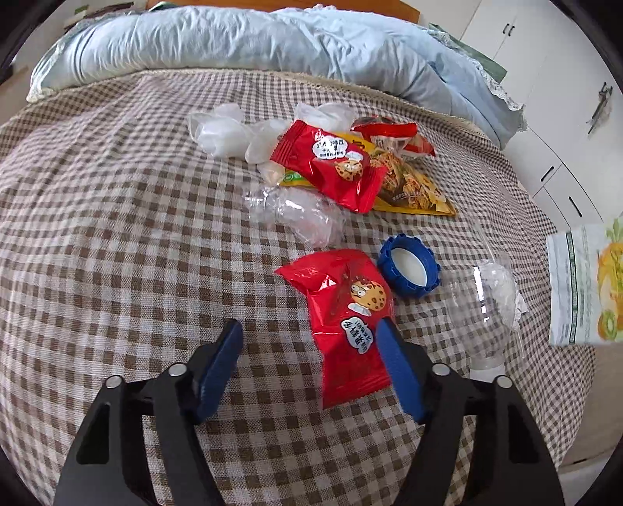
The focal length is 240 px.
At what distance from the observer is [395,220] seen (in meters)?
0.211

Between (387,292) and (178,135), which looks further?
(178,135)

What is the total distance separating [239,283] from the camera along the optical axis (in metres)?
0.127

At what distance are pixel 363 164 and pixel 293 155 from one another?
0.181ft

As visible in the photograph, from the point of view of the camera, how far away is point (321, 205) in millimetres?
154

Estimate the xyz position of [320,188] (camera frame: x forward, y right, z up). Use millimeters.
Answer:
(170, 9, 53)

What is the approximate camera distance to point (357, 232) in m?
0.186

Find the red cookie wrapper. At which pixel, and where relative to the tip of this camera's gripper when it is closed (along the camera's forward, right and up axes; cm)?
(350,319), offset (-1.6, 2.1, 0.7)

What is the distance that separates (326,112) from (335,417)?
0.286 m

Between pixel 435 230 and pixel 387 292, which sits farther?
pixel 435 230

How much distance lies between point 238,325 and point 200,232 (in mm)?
67

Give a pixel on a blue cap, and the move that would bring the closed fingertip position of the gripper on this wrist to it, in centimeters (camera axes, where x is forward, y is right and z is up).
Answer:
[409,266], offset (4.8, 8.0, 3.1)

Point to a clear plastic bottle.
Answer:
(482, 303)

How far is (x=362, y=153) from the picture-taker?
0.174 metres

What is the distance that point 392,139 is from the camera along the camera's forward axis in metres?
0.220

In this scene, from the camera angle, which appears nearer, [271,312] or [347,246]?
[271,312]

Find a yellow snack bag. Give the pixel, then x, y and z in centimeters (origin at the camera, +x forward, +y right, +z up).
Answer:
(409,183), at (22.1, 10.3, 8.0)

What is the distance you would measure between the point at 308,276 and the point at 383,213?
0.119 m

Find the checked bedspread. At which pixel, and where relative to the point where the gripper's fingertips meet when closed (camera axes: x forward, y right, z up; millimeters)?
[117,234], offset (-26, -109, 51)

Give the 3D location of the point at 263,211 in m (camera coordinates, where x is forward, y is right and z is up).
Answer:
(0.162, -0.031, 0.035)

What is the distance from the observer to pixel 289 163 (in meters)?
0.168

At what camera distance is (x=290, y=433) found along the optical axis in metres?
0.090
